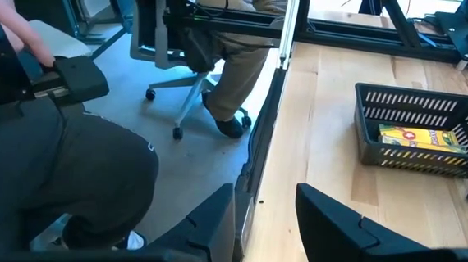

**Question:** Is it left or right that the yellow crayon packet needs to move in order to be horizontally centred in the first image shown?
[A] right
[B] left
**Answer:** B

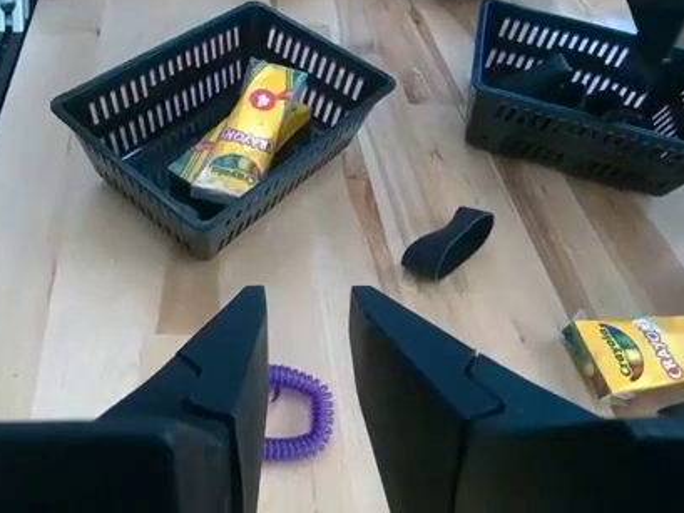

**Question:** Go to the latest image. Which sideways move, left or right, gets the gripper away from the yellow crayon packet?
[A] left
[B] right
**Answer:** A

